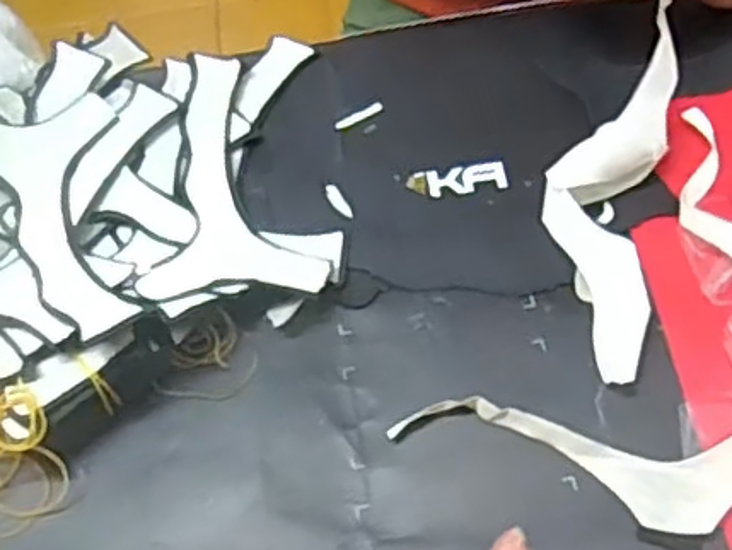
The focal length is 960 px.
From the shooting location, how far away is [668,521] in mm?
425

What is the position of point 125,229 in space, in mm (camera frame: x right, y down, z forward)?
(-131, -25, 522)

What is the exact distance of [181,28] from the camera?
1612mm

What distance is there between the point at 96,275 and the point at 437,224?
18.1 cm

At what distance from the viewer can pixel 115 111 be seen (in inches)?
21.84

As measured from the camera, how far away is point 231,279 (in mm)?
484

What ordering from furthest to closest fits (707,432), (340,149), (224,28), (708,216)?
(224,28), (340,149), (708,216), (707,432)

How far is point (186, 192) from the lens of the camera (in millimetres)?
532

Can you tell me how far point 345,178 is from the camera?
540 millimetres

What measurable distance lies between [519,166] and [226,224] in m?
0.167

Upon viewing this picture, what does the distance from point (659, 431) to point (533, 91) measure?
0.222m

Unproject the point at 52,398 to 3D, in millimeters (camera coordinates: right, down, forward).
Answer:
(-146, 57, 449)

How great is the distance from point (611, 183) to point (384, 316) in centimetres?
14.1

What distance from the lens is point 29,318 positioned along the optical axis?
0.457 meters

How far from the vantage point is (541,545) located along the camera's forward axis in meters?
0.429

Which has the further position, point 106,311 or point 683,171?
point 683,171

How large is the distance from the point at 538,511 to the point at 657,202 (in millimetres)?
182

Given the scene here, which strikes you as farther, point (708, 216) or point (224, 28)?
point (224, 28)

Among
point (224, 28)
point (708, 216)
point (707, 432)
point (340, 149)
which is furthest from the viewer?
point (224, 28)

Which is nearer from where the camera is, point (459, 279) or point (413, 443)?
point (413, 443)

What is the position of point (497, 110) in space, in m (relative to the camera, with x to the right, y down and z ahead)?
(0.078, -0.097, 0.562)

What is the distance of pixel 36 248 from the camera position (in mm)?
497

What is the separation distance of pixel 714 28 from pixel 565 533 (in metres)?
0.326
